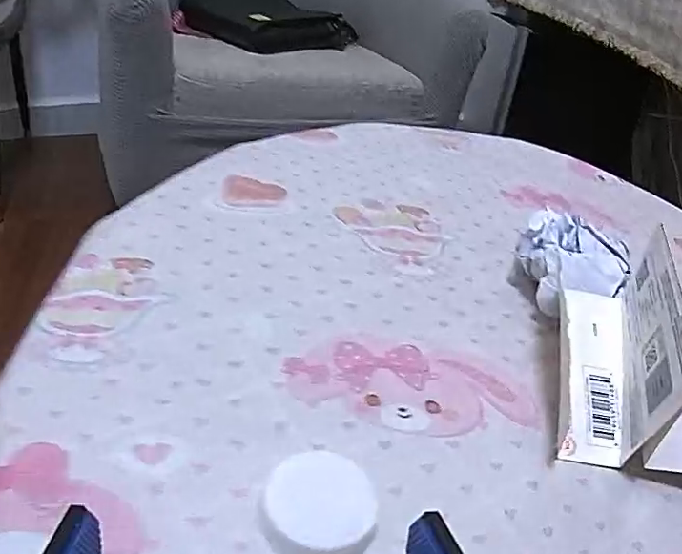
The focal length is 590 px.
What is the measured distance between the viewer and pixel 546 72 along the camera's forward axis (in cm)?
144.4

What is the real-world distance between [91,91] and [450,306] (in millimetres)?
1542

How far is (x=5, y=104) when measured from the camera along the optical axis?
1400 mm

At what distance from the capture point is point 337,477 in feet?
0.49

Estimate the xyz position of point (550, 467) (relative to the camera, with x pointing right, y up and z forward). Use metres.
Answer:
(0.069, -0.058, 0.173)

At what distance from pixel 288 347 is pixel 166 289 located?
52mm

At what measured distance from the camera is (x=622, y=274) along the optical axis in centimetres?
22.7

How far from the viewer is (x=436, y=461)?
167 millimetres

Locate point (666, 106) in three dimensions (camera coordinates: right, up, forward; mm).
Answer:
(965, 530, 1489)

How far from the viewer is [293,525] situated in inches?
5.25

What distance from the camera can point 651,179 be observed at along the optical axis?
5.124 ft

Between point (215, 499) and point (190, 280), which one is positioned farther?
point (190, 280)

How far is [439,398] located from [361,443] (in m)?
0.04

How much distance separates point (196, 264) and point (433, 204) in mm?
134

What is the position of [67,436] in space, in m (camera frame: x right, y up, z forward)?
(-0.077, -0.044, 0.147)

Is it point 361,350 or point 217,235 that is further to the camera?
point 217,235

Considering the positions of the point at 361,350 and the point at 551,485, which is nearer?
the point at 551,485

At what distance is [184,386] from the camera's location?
0.564ft

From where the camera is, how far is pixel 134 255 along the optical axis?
0.22 m

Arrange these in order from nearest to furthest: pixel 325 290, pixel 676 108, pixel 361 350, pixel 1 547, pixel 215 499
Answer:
pixel 1 547 < pixel 215 499 < pixel 361 350 < pixel 325 290 < pixel 676 108

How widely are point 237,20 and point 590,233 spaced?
3.449 ft

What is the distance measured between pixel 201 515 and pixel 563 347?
141 millimetres

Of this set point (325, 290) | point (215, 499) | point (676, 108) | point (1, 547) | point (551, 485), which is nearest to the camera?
point (1, 547)
